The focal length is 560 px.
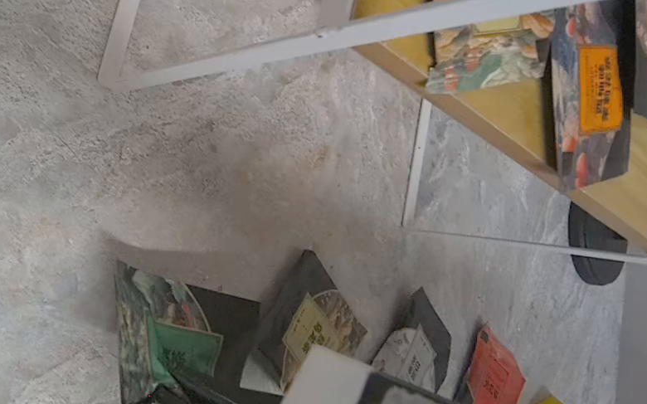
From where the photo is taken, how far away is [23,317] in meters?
0.25

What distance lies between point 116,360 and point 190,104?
138 mm

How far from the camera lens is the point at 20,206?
0.24 m

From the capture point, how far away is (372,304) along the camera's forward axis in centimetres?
45.1

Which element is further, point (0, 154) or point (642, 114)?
point (642, 114)

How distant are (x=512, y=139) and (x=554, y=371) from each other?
0.48m

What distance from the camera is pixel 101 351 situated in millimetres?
282

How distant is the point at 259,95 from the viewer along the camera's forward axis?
0.36 metres

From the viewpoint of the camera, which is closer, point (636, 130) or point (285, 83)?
point (636, 130)

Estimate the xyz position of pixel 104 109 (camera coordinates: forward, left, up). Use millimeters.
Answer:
(274, 115, 44)

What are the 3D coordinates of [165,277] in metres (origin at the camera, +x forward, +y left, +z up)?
(0.310, 0.090, -0.041)

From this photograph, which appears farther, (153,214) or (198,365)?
(153,214)

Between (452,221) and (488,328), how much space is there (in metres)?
0.10

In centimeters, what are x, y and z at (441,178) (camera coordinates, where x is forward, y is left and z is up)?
(51.1, -9.0, 2.0)

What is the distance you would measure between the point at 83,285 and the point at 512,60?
8.43 inches

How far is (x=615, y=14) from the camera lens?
29.8 cm

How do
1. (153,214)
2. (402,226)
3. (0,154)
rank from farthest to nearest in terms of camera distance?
(402,226), (153,214), (0,154)

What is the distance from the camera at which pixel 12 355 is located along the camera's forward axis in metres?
0.25

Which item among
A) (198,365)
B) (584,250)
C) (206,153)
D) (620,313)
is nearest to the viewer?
(198,365)

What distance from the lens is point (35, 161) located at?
0.810 ft

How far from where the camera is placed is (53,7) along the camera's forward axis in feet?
0.81

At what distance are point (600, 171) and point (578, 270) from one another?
1.429ft

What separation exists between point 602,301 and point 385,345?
39.1cm
